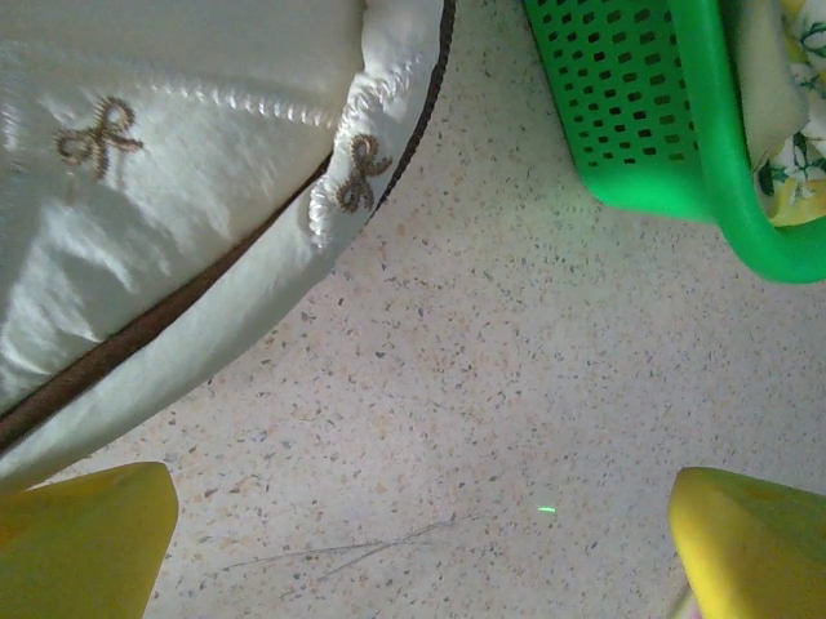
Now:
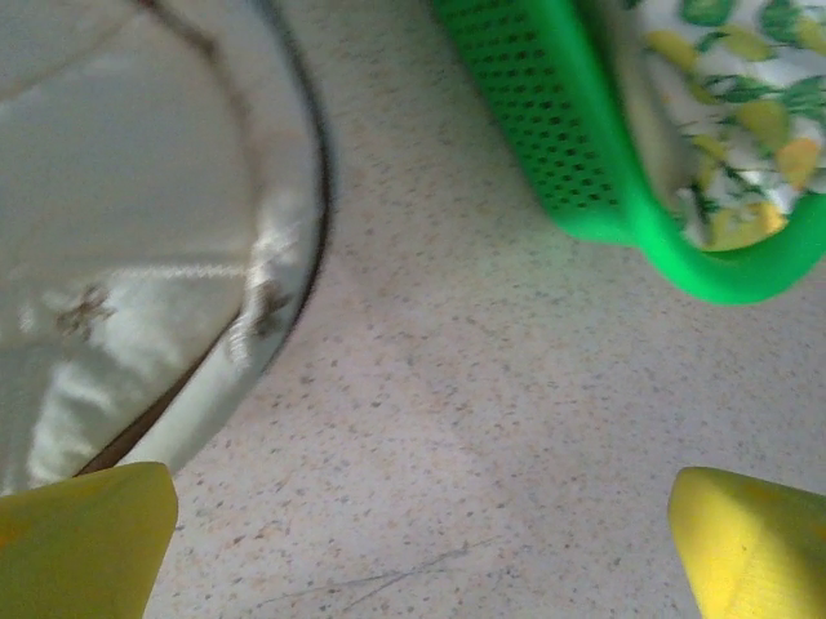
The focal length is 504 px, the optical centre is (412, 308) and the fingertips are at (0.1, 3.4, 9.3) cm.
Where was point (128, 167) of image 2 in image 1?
out of view
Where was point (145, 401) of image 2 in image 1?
[175, 277]
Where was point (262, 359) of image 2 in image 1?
[342, 240]
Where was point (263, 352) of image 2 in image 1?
[345, 232]
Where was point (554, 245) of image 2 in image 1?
[579, 208]
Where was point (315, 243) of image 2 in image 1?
[424, 99]
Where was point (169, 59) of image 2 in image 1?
out of view
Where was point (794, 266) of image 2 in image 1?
out of view
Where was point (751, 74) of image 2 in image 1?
out of view
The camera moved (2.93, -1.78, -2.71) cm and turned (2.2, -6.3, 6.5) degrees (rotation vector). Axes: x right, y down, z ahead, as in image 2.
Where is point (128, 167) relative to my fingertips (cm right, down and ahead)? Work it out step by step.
In image 1: out of view, so can't triangulate
Depth by eye ≈ 9.9 cm
Right of the camera = (x − centre x) × depth ÷ focal length = (128 − 412) × 9.9 ÷ 504 = -5.6 cm
Down from the camera = (y − centre y) × depth ÷ focal length = (167 − 308) × 9.9 ÷ 504 = -2.8 cm
Offset = (right, down, depth) − fingertips = (-5.6, -2.8, 9.9) − (0.1, 3.4, 9.3) = (-5.7, -6.2, 0.6) cm
Between the fingers? no
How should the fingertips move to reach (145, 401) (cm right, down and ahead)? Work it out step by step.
In image 1: (175, 277)
Lens distortion: small
With the camera's turn undone = (175, 277) rotated by (-2.2, 6.3, -6.5) degrees = (239, 320)
Shift in x = 239 − 145 = 94 px
Pixels from centre = 239 − 412 = -173 px
Depth = (focal length × move right − pixels from centre × move ahead) ÷ shift = (504 × 2.93 − (-173) × (-2.71)) ÷ 94 = (1476.72 − 468.83) ÷ 94 = 1007.89 ÷ 94 = 10.7 cm
Right of the camera = (x − centre x) × depth ÷ focal length = (145 − 412) × 10.7 ÷ 504 = -5.7 cm
Down from the camera = (y − centre y) × depth ÷ focal length = (401 − 308) × 10.7 ÷ 504 = 2.0 cm
Offset = (right, down, depth) − fingertips = (-5.7, 2.0, 10.7) − (0.1, 3.4, 9.3) = (-5.8, -1.4, 1.4) cm
Between the fingers? no
